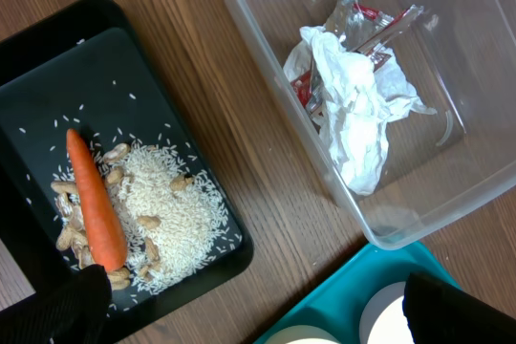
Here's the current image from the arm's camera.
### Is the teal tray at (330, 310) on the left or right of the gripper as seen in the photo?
Right.

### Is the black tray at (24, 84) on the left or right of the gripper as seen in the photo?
Left.

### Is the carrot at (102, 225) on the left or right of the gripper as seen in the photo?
Left.

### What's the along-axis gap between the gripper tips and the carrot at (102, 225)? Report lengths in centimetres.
15.9 centimetres.

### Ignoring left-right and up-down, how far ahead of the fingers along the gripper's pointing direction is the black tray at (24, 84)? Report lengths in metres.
0.225 metres.

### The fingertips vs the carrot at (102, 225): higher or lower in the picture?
Lower.

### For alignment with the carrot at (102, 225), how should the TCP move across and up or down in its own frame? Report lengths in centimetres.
Left: 14.0 centimetres, down: 9.3 centimetres.

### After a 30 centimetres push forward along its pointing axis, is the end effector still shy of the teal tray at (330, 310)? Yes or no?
No.

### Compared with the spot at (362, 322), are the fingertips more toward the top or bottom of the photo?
Top.

